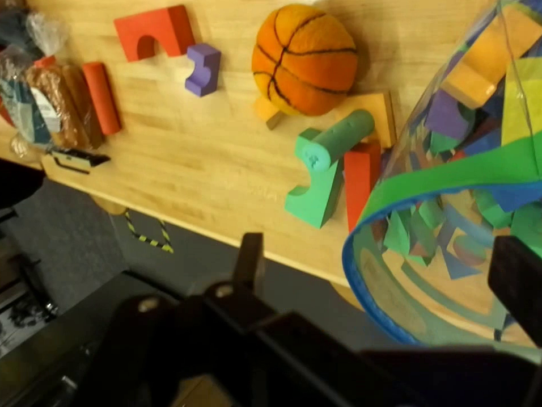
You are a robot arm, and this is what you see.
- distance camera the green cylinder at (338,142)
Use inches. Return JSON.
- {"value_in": 18.9}
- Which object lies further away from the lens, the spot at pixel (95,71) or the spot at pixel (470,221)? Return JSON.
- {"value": "spot at pixel (95,71)"}
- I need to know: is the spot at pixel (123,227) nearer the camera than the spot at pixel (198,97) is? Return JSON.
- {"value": false}
